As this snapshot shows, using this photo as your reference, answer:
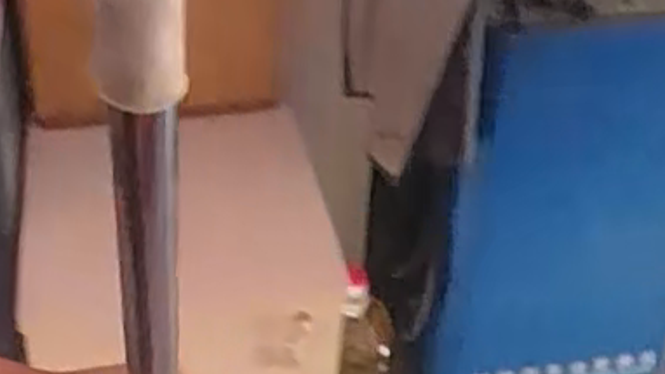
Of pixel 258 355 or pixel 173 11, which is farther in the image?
pixel 258 355

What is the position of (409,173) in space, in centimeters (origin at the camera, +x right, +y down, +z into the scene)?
(10.5, -2.0, 144.2)

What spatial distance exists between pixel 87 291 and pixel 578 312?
0.719m

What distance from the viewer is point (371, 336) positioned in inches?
61.05

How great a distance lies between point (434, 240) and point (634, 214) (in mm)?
288

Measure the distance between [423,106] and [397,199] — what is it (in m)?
0.168

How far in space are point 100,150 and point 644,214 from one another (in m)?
0.775

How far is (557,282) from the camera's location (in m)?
1.566

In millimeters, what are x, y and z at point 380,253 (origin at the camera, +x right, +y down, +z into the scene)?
(68, 94, 1515)

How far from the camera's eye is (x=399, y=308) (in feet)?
5.079

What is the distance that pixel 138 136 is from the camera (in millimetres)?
386

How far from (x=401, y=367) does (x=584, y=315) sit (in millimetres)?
281

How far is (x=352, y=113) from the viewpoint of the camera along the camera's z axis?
4.606 ft

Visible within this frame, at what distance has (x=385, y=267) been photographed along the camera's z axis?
153.2 centimetres

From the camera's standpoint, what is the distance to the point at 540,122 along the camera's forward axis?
1396 millimetres

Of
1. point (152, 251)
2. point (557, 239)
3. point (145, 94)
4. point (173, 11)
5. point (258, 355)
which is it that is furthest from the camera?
point (557, 239)

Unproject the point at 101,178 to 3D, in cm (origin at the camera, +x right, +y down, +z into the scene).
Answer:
(-30.6, -1.1, 137.6)

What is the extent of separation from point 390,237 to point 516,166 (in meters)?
0.206

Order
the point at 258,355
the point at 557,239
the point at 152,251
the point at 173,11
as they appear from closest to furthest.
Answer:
1. the point at 173,11
2. the point at 152,251
3. the point at 258,355
4. the point at 557,239

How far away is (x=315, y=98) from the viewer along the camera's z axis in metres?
1.418

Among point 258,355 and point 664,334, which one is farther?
point 664,334

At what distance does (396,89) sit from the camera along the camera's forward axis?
1.340 meters
